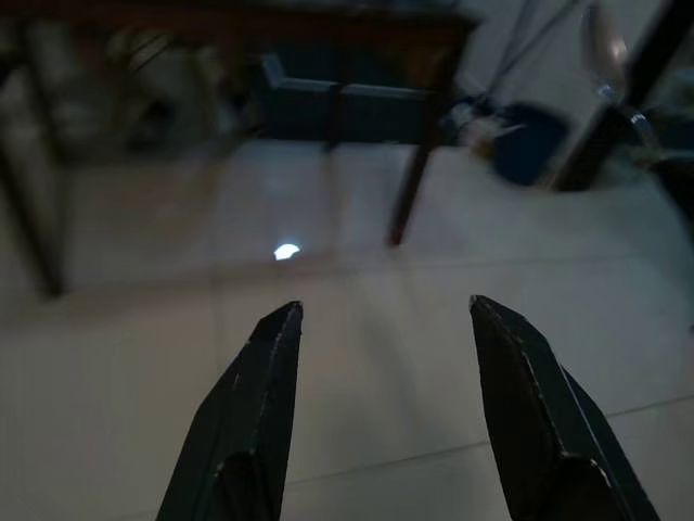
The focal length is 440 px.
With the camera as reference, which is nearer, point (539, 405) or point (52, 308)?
point (539, 405)

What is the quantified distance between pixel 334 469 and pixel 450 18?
0.953m

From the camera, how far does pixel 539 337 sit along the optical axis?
0.090m

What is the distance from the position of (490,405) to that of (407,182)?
3.807 ft

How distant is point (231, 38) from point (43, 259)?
608mm

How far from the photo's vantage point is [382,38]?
0.908 m

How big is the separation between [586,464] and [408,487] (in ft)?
2.981

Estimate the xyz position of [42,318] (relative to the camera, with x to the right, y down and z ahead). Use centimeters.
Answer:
(-67.2, 13.2, 96.6)

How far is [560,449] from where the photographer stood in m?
0.068

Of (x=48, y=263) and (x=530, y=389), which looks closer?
(x=530, y=389)

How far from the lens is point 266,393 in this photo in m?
0.076

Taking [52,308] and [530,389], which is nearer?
[530,389]

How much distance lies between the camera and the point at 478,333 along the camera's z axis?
10.6cm

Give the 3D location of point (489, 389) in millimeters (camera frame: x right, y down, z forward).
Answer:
(30, 28, 93)

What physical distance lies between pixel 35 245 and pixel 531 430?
107.1 cm

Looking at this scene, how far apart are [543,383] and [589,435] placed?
0.034 feet

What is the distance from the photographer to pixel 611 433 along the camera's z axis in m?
0.069

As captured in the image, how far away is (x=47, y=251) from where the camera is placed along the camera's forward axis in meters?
0.936

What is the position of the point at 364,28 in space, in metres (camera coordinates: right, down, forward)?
(0.031, -0.461, 0.886)

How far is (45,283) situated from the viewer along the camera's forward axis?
3.201 feet

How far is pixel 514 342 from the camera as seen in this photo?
88mm
